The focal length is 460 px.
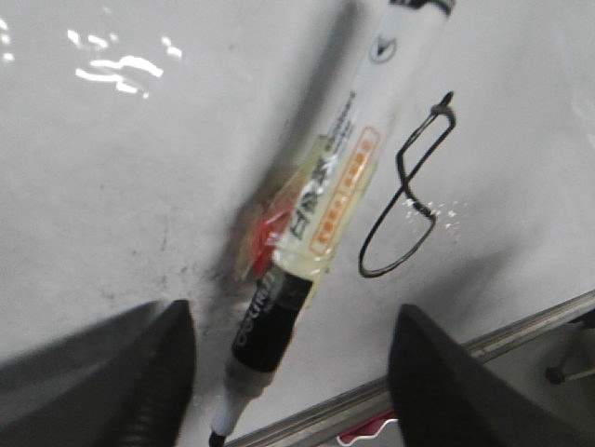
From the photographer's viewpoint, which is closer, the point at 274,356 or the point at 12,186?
the point at 12,186

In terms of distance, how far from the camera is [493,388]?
0.078m

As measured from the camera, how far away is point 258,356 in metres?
0.122

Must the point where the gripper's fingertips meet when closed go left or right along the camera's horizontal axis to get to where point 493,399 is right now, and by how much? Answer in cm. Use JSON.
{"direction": "right", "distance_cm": 3.2}

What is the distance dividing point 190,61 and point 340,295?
0.351 ft

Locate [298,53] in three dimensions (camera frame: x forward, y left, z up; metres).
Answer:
(0.121, 0.000, 0.040)

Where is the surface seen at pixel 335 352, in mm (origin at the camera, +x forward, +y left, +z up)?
(191, -15, -61)

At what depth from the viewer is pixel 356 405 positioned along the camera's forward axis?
0.212m

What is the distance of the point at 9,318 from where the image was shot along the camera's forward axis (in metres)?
0.106

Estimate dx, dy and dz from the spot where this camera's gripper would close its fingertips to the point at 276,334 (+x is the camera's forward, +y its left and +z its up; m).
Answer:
(0.005, 0.005, -0.001)

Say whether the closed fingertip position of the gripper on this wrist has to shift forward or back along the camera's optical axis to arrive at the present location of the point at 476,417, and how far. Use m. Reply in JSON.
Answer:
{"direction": "back", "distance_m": 0.047}

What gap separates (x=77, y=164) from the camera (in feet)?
0.330

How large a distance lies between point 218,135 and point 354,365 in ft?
0.431

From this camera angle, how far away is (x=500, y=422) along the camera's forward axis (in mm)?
68

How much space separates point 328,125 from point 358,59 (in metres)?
0.021

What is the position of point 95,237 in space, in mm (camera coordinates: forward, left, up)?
(110, 48, -8)

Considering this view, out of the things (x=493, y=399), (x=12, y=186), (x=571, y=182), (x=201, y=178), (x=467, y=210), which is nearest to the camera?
(x=493, y=399)

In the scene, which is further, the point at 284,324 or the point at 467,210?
the point at 467,210

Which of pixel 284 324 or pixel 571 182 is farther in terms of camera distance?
pixel 571 182

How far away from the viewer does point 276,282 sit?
11.9 cm

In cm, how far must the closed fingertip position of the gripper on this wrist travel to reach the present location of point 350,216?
3.3

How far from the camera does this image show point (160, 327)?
0.096 meters

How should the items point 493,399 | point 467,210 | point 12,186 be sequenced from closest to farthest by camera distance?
point 493,399 → point 12,186 → point 467,210

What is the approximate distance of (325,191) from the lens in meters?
0.114

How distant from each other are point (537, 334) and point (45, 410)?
342 millimetres

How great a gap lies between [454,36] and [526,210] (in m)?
0.128
